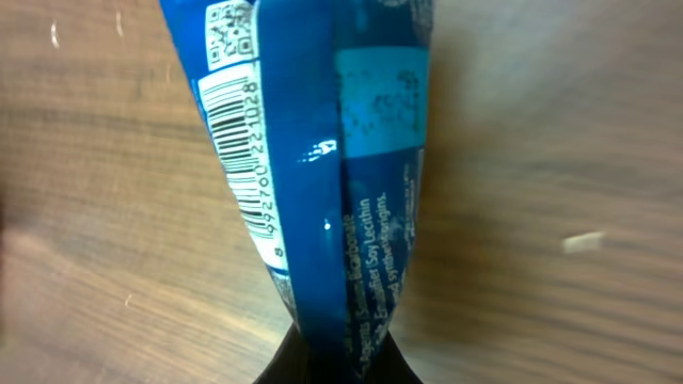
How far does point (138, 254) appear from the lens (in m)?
0.187

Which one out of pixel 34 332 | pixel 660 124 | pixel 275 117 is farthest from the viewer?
pixel 34 332

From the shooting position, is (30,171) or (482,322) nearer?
(482,322)

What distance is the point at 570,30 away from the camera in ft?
0.392

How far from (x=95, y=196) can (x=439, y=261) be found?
17.9 centimetres

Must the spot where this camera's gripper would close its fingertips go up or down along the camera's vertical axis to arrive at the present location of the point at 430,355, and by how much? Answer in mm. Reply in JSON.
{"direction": "down", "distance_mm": 44}

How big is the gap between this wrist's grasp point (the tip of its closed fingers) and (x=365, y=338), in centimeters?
3.3

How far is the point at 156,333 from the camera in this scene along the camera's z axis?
0.651 ft

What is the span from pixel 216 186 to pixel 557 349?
0.559 feet

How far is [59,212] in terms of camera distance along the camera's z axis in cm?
19.2

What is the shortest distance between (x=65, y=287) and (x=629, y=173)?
29.0cm

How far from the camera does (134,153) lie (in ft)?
0.562

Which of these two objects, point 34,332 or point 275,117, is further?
point 34,332

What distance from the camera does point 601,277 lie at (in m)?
0.138

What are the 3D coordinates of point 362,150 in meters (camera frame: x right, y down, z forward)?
(0.004, -0.007, 0.060)

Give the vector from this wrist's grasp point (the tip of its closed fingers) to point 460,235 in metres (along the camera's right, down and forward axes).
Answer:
(0.052, -0.016, 0.051)

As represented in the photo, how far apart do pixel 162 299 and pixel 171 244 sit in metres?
0.035

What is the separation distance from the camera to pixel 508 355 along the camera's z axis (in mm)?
155

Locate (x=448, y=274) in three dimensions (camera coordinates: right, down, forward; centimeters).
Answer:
(4.8, 3.7, 15.1)

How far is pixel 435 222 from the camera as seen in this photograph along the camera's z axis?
0.147 m

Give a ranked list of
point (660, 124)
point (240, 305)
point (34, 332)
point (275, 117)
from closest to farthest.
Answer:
point (275, 117) → point (660, 124) → point (240, 305) → point (34, 332)

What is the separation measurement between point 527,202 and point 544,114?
3.4 centimetres

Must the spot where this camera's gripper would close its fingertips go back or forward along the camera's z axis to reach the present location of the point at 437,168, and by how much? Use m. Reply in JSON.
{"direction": "forward", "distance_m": 0.046}

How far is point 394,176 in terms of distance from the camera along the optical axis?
0.063 m

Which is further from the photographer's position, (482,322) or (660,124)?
(482,322)

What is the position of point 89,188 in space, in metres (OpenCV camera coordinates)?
(-0.133, -0.001, 0.183)

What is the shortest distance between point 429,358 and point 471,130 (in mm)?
108
